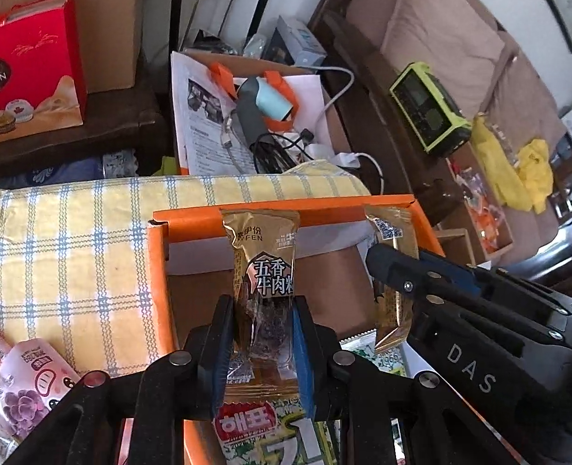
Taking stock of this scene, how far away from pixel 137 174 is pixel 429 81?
1.996 ft

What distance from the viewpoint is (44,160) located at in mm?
361

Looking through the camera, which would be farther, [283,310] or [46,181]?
[46,181]

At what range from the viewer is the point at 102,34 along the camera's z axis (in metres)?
0.309

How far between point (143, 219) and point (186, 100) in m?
0.317

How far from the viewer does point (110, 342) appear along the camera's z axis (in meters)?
0.145

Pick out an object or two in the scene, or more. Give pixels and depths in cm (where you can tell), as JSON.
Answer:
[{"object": "purple-and-pink grape pouch", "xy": [28, 397]}, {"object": "green-and-white seaweed snack pack", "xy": [286, 455], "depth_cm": 13.9}, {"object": "gold beef-jerky packet", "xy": [264, 258], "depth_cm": 11.2}, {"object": "orange-rimmed white cardboard box", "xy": [159, 286], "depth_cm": 10.5}, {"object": "yellow checked cloth", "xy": [46, 249], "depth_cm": 14.7}]

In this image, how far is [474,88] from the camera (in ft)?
2.229

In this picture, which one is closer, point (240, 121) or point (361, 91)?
point (240, 121)

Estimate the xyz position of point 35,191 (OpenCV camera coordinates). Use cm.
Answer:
(-19.2, -3.3, 15.5)

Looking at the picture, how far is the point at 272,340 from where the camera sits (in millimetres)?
107

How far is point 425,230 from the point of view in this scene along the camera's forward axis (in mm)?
185

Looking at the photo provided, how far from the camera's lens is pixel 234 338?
108 millimetres

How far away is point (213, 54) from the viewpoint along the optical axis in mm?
476

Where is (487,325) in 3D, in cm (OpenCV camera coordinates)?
(6.2, 2.8, 6.8)

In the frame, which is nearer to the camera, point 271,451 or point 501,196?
point 271,451

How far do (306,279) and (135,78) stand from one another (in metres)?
0.533

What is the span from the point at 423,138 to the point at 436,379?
426mm
